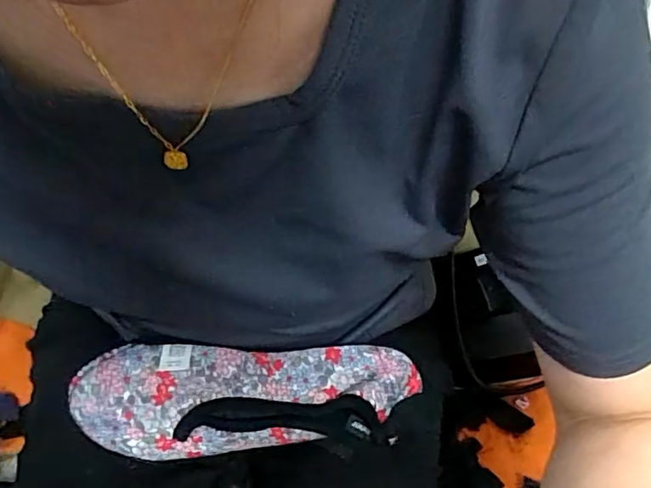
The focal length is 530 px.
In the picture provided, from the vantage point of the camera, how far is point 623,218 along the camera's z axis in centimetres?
23.6

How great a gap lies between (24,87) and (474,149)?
0.19m

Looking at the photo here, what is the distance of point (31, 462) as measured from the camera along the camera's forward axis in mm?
430

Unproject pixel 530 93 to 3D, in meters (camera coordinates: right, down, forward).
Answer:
(0.078, -0.057, 0.204)

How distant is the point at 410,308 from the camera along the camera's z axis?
48.2cm

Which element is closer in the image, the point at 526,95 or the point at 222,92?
the point at 526,95

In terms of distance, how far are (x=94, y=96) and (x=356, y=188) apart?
0.12m

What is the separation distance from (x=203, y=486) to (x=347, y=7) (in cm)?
40.5

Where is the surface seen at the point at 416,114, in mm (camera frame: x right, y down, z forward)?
(39, -56, 232)

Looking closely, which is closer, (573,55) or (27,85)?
(573,55)

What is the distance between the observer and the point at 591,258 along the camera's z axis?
0.25 meters

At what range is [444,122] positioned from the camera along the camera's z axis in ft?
0.73

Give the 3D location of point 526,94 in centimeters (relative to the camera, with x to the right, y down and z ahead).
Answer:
(7.7, -5.7, 20.4)

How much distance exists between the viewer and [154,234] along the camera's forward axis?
0.901ft

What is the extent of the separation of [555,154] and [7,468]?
0.53 metres

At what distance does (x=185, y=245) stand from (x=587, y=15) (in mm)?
207

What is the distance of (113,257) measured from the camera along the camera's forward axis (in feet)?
0.91

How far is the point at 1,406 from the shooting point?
1.678 ft

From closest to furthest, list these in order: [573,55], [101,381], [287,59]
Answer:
[573,55] < [287,59] < [101,381]

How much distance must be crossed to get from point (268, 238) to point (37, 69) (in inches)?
5.00

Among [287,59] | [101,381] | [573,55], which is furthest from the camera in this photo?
[101,381]

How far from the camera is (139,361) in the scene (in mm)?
376
